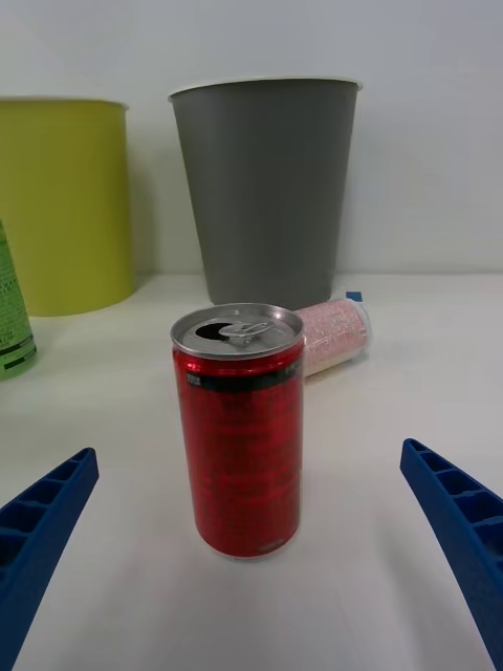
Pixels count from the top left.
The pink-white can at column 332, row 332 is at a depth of 12.4 inches.
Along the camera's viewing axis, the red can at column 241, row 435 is 5.9 inches out.
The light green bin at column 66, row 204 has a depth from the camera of 17.4 inches.
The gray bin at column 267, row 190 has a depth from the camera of 15.9 inches.
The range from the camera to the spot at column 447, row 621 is 6.2 inches.
